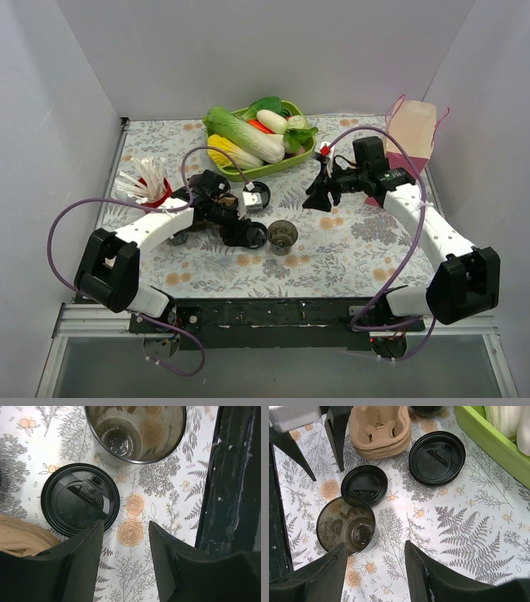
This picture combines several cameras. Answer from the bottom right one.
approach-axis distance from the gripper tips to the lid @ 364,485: 21.3cm
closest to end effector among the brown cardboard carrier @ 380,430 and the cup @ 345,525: The cup
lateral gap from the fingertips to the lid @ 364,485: Left by 2.6cm
